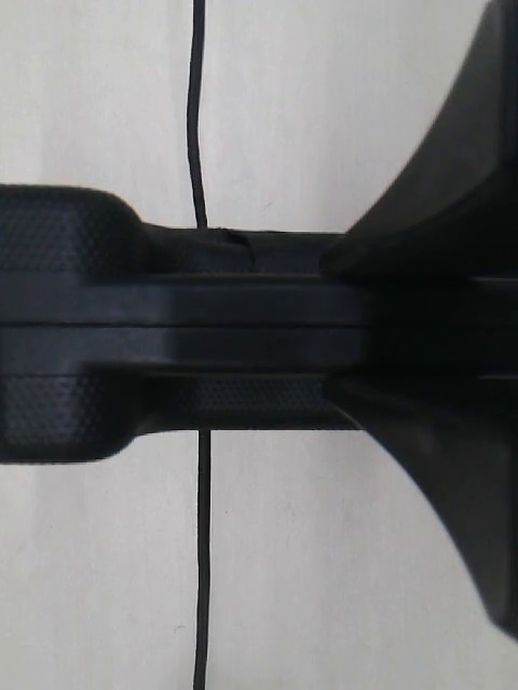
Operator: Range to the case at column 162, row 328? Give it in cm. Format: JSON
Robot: {"value_cm": 10.8}
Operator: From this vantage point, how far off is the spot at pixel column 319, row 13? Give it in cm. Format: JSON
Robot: {"value_cm": 31.8}
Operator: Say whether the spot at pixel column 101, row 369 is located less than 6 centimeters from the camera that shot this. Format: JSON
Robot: {"value": false}
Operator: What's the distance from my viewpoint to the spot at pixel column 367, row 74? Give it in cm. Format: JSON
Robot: {"value_cm": 32.0}
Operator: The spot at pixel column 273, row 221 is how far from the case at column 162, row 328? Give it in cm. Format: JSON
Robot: {"value_cm": 22.8}
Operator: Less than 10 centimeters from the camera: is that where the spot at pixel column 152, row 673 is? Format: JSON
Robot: {"value": false}
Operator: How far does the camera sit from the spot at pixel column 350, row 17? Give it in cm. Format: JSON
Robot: {"value_cm": 31.9}
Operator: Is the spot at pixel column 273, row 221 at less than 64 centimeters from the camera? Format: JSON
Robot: {"value": true}
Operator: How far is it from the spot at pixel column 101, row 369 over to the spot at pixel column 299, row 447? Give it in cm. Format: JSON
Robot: {"value_cm": 23.1}
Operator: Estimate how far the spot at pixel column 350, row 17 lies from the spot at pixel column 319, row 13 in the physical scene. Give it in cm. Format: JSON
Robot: {"value_cm": 1.8}
